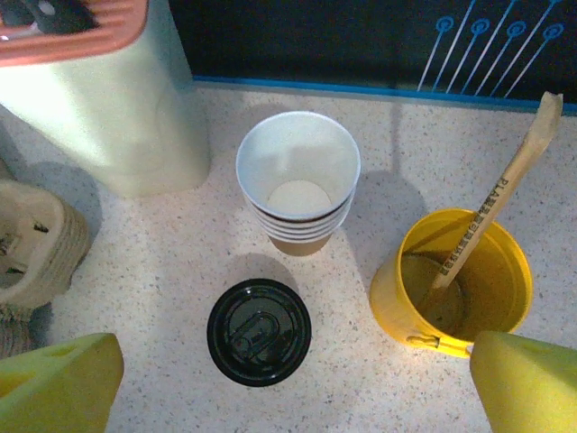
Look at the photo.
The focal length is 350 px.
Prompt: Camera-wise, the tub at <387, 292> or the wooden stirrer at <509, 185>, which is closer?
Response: the wooden stirrer

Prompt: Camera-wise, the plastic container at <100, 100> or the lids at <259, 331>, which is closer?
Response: the plastic container

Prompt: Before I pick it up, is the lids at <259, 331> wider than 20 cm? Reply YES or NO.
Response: NO

